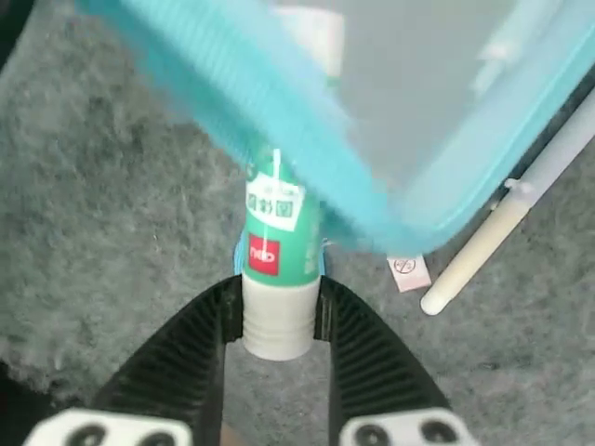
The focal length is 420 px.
Range to the cream pen seen at <493, 237>? About 19.8 cm
Range to the pouch seen at <400, 103>? About 18.1 cm
Range to the glue stick seen at <276, 224>? About 11.0 cm
Range to the point at <156, 89>? About 17.8 cm
Range to the point at <24, 125>? About 18.5 cm
Range to the point at <367, 389>? About 8.8 cm
